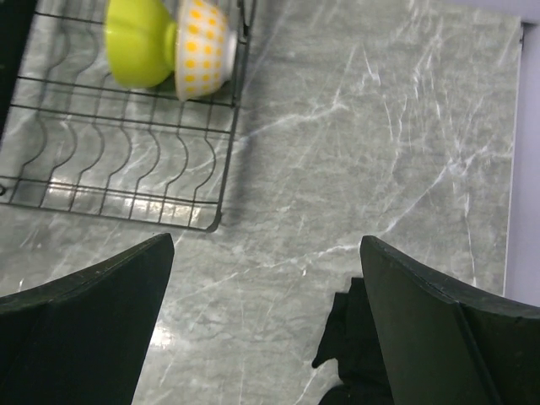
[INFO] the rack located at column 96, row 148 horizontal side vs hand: left
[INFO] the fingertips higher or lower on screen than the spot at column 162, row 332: higher
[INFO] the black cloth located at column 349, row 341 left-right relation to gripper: right
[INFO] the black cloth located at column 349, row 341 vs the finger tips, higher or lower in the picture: lower
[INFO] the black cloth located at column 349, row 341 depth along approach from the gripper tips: 3.8 cm
